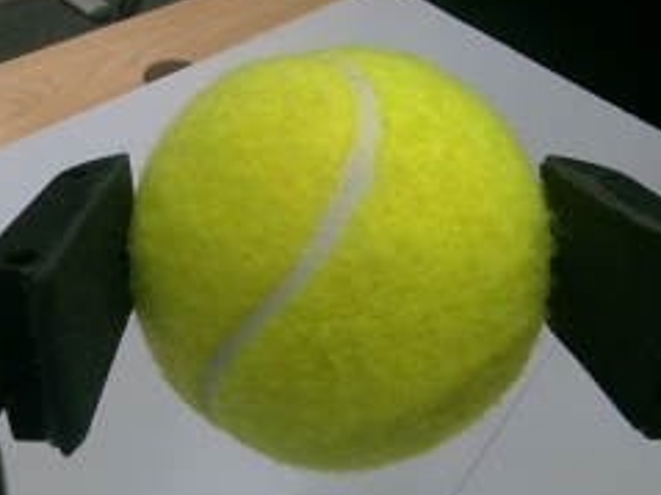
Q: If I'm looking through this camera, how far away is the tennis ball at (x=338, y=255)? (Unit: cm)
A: Around 6.9 cm
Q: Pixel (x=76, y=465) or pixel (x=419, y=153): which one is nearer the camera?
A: Pixel (x=419, y=153)
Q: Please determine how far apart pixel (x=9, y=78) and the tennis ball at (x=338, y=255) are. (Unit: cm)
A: Around 42.4 cm
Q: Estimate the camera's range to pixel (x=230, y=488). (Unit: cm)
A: Around 23.8 cm
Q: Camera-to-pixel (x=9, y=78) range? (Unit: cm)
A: Around 40.7 cm
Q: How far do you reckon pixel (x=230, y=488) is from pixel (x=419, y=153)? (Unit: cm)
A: Around 20.4 cm
